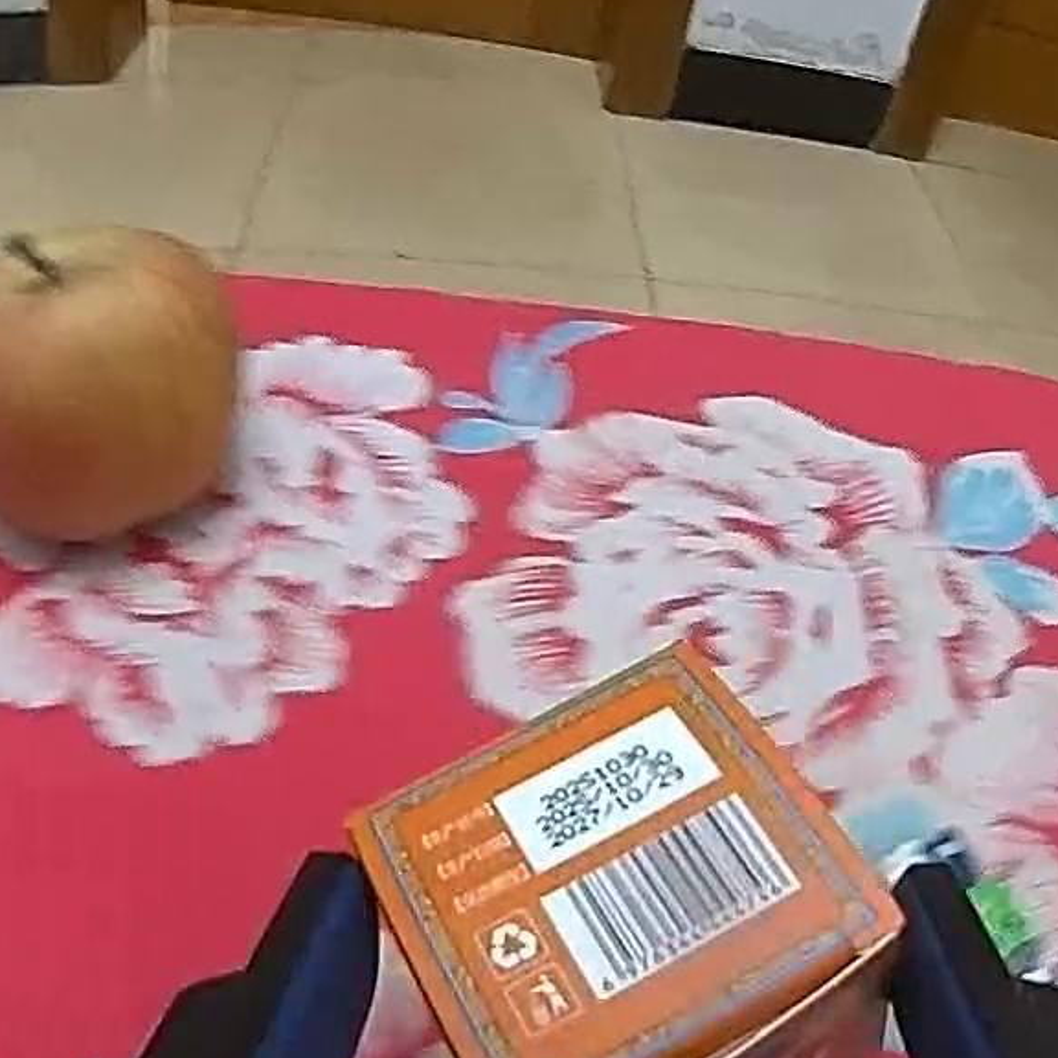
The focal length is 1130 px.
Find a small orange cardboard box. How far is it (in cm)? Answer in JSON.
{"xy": [641, 930], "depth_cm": 10.5}
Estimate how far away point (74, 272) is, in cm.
19.8
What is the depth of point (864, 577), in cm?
26.7
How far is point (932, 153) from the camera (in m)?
1.80
